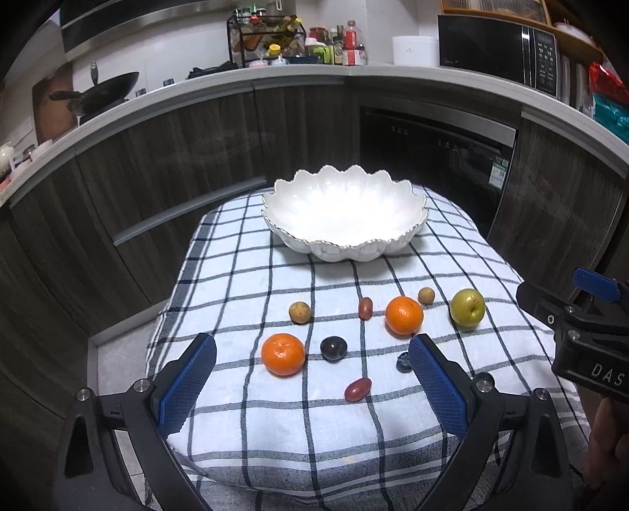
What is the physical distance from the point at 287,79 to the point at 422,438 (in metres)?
0.924

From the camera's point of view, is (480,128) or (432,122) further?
(432,122)

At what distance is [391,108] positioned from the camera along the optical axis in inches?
25.96

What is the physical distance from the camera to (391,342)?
0.259m

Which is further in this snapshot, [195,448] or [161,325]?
[161,325]

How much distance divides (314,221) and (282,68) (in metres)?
0.565

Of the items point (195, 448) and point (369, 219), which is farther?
point (369, 219)

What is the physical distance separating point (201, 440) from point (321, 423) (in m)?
0.124

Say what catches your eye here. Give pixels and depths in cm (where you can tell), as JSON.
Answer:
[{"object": "green apple", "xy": [468, 307], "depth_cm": 23.9}, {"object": "dark plum", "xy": [333, 349], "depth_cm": 23.8}, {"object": "wok", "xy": [106, 85]}, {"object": "cloth", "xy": [315, 425], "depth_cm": 19.3}, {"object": "built-in oven", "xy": [436, 157], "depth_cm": 61.8}, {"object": "white scalloped bowl", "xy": [277, 228], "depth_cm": 33.3}]

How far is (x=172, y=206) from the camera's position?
0.680m

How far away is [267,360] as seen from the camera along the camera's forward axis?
22.5 cm

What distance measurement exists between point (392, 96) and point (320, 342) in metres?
0.797

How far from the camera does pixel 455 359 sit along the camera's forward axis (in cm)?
22.9

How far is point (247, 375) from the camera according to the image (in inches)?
9.37

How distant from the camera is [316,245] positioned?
0.305m

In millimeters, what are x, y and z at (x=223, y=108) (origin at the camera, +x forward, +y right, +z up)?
(585, -269, 487)

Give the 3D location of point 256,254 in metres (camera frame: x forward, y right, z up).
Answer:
(0.394, -0.093, 0.022)

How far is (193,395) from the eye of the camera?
0.079m
